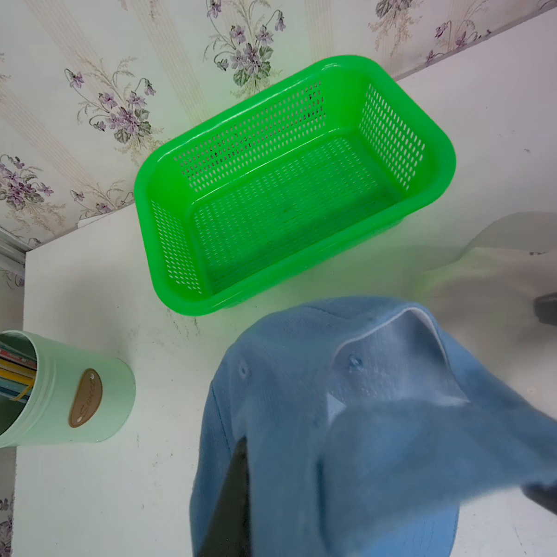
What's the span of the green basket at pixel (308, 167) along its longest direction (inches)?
14.7
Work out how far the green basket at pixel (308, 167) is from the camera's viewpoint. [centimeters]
50.1
